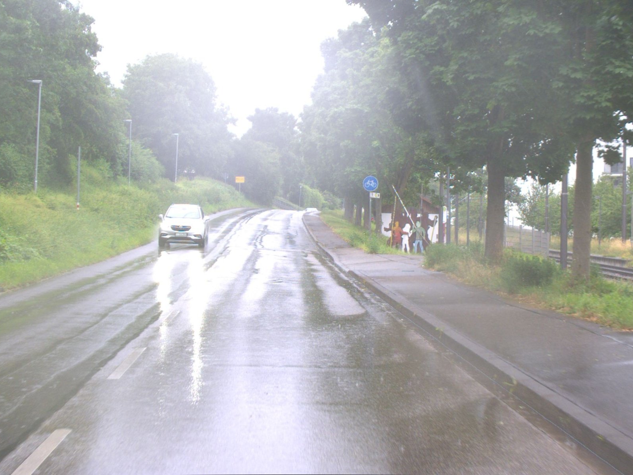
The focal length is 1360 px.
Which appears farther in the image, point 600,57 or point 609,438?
point 600,57

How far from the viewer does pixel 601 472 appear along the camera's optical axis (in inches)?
328

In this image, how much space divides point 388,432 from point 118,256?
3176cm

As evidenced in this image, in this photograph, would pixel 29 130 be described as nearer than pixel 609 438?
No

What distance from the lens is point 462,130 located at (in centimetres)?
3349

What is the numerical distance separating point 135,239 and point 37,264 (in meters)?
19.5

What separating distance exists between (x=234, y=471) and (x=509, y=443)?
226 cm

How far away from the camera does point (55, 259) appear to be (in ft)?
104

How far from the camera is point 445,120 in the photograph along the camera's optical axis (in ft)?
103

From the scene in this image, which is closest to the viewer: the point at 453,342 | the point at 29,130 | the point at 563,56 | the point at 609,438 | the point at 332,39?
the point at 609,438

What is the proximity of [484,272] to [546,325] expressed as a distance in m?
10.7

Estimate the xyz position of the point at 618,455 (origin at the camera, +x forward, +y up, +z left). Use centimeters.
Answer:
(848, -135, -188)

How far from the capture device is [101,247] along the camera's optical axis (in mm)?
41074

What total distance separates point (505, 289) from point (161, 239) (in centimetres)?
3188

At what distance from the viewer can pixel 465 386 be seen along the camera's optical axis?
41.0 ft

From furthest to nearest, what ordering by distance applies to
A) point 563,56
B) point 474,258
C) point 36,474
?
point 474,258 → point 563,56 → point 36,474

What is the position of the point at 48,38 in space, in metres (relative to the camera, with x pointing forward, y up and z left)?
(53.54, 7.81, 10.65)

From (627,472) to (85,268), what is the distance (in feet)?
87.5

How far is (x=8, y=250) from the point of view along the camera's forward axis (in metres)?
29.5

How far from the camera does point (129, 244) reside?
4430 cm

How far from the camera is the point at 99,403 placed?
35.3 feet

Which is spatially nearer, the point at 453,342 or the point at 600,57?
the point at 453,342

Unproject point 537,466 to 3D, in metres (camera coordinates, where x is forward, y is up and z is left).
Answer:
(8.54, -1.42, -1.38)
